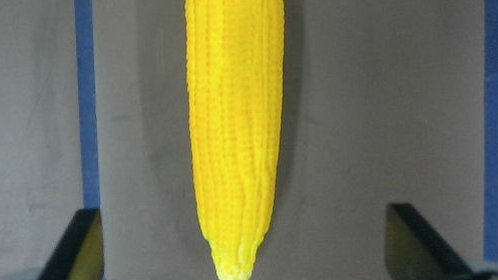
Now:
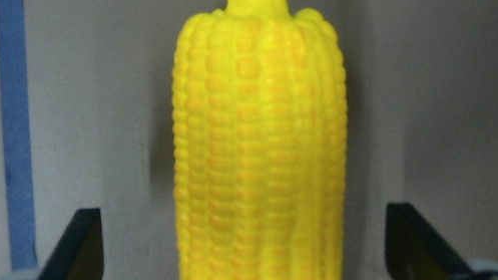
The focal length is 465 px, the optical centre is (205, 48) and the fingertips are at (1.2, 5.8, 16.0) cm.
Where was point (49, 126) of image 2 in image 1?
[105, 32]
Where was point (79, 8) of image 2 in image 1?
out of view
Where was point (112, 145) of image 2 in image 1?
[144, 43]
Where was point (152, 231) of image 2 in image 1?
[169, 97]
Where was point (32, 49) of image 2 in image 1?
out of view
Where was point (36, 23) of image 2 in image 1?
out of view
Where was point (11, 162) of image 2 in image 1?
[81, 54]
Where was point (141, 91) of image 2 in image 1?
[163, 7]
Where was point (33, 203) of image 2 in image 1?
[94, 81]
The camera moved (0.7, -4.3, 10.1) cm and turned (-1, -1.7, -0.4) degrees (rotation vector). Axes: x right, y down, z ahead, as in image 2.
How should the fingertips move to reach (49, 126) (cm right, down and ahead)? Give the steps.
Match in image 1: (105, 32)
Lens distortion: small
Without the rotation = (105, 32) rotated by (1, 1.7, 0.4) degrees = (119, 23)
Disparity in y = 23 − 126 = -103 px
Pixels from centre = 23 − 48 = -25 px
Depth = (focal length × move down − pixels from centre × move ahead) ÷ disparity = (465 × (-4.3) − (-25) × 10.1) ÷ (-103) = (-1999.5 − (-252.5)) ÷ (-103) = -1747 ÷ (-103) = 17.0 cm
Right of the camera = (x − centre x) × depth ÷ focal length = (49 − 205) × 17.0 ÷ 465 = -5.7 cm
Down from the camera = (y − centre y) × depth ÷ focal length = (126 − 48) × 17.0 ÷ 465 = 2.9 cm
Offset = (right, down, depth) − fingertips = (-5.7, 2.9, 17.0) − (1.2, 5.8, 16.0) = (-6.9, -2.9, 1.0) cm
Between the fingers? no
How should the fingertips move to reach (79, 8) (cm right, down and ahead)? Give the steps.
Match in image 1: out of view, so can't triangulate
Depth ≈ 16.5 cm
Right of the camera = (x − centre x) × depth ÷ focal length = (79 − 205) × 16.5 ÷ 465 = -4.5 cm
Down from the camera = (y − centre y) × depth ÷ focal length = (8 − 48) × 16.5 ÷ 465 = -1.4 cm
Offset = (right, down, depth) − fingertips = (-4.5, -1.4, 16.5) − (1.2, 5.8, 16.0) = (-5.7, -7.2, 0.5) cm
Between the fingers? no
